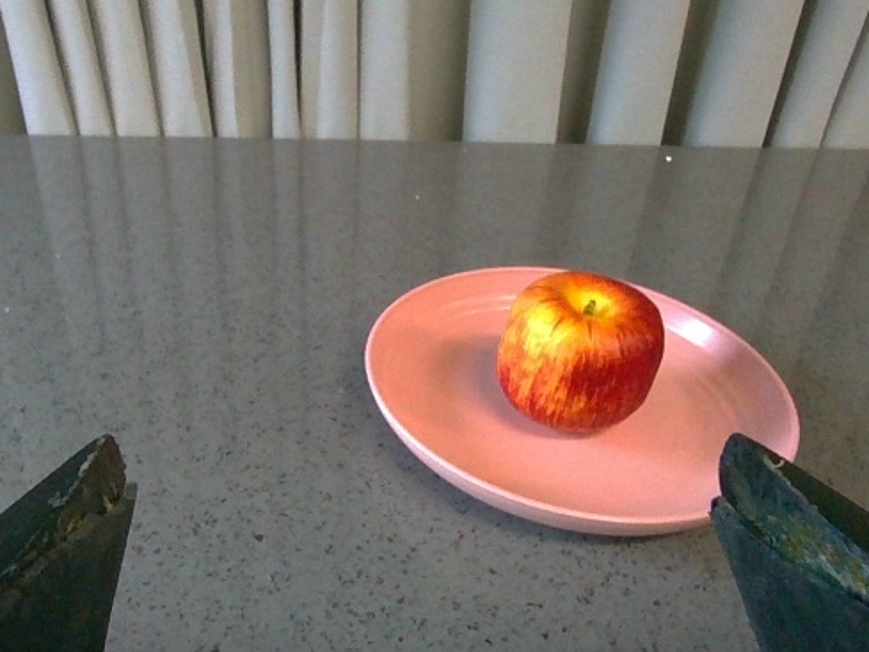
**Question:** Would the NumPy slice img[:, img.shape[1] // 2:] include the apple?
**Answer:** yes

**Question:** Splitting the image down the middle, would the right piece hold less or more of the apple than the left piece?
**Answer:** more

